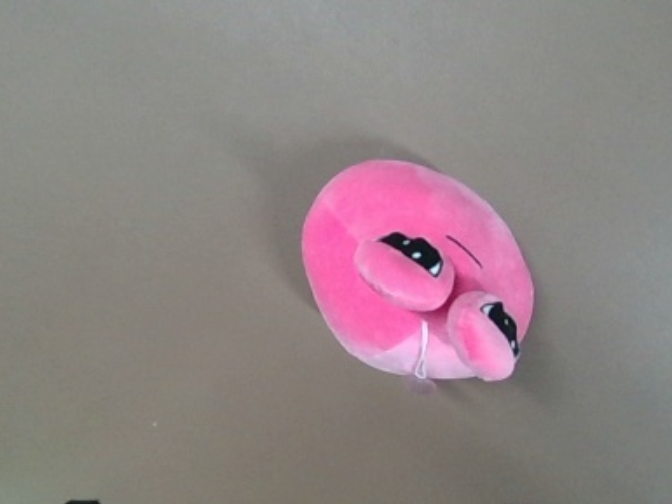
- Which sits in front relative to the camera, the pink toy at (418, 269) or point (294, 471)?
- The pink toy at (418, 269) is in front.
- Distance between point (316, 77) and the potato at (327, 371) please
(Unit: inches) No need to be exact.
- I can't find the potato in this picture.
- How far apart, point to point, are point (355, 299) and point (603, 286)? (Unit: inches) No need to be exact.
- Approximately 9in.
